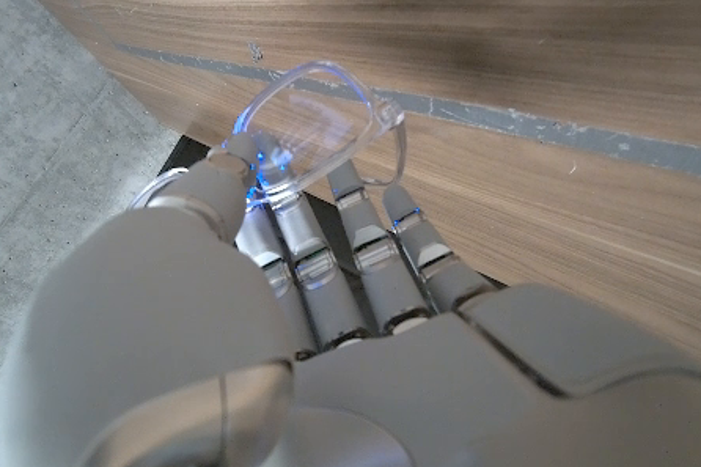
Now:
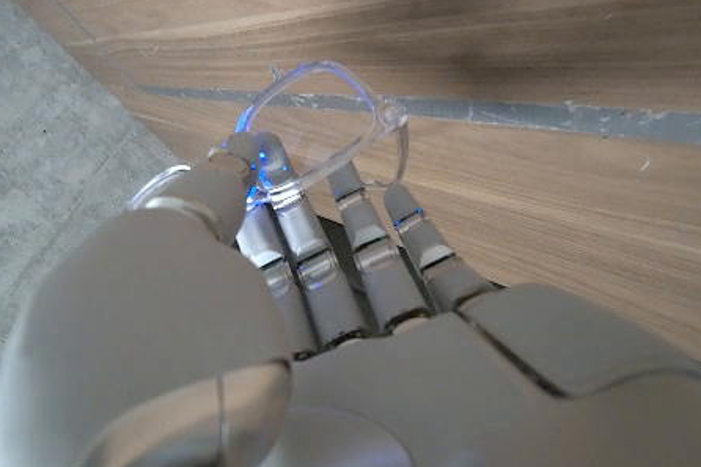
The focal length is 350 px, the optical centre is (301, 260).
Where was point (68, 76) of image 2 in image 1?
[38, 26]
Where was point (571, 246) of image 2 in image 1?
[516, 233]
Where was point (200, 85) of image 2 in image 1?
[179, 52]
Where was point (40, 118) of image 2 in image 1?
[9, 70]
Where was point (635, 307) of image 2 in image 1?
[568, 289]
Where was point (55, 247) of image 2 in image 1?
[29, 207]
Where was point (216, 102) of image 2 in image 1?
[195, 70]
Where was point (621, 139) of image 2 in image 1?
[553, 145]
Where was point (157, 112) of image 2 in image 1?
[135, 72]
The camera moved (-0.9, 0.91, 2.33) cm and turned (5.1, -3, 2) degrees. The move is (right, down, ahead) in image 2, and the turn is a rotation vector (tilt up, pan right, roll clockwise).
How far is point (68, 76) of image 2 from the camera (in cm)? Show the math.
Match in image 1: (38, 26)
Lens distortion: small, but non-square pixels can throw off triangulation
Estimated depth ≈ 72.6 cm
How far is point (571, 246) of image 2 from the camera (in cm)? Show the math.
Match in image 1: (516, 233)
Lens distortion: small
With the camera's turn undone = (516, 233) rotated by (-5.1, 3, -2) degrees = (541, 256)
Disparity in x = 541 − 571 = -30 px
Pixels from centre = 541 − 301 = 240 px
Depth = (focal length × move right − pixels from centre × move ahead) ÷ disparity = (350 × (-0.9) − 240 × 2.33) ÷ (-30) = (-315 − 559.2) ÷ (-30) = -874.2 ÷ (-30) = 29.1 cm
